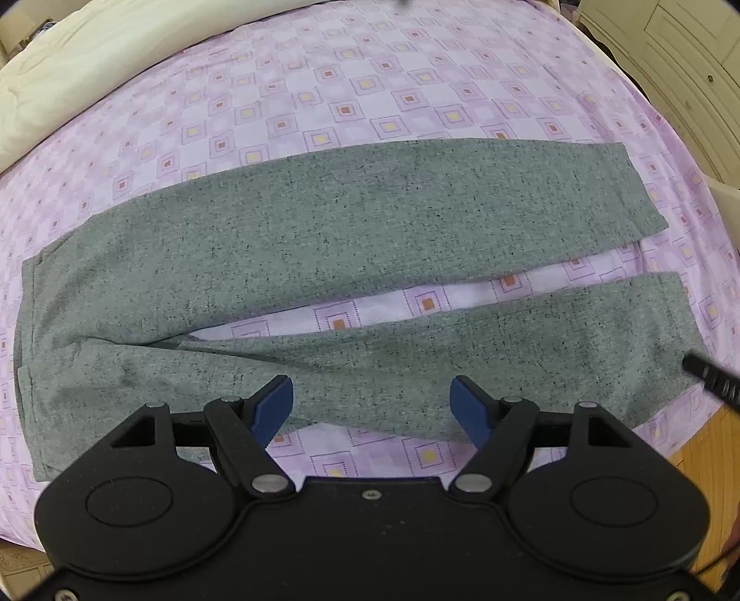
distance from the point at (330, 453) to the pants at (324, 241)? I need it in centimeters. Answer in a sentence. The distance from the point at (330, 453) to the pants at (324, 241) is 18.3 cm.
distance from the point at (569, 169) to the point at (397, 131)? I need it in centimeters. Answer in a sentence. The distance from the point at (569, 169) to the point at (397, 131) is 19.5 cm.
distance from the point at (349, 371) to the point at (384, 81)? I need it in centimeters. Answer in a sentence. The distance from the point at (349, 371) to the point at (384, 81) is 35.1 cm.
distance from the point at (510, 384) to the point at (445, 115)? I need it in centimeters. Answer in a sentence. The distance from the point at (510, 384) to the point at (445, 115) is 29.7 cm.
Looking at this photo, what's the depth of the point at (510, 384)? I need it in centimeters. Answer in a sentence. From the lens, the point at (510, 384) is about 26.3 cm away.
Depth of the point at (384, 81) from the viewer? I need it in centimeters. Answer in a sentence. In camera coordinates, the point at (384, 81) has a depth of 36.8 cm.
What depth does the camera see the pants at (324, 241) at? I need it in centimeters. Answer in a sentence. The pants at (324, 241) is at a depth of 30.7 cm.
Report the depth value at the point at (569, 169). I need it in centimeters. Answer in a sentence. In this image, the depth of the point at (569, 169) is roughly 31.8 cm.
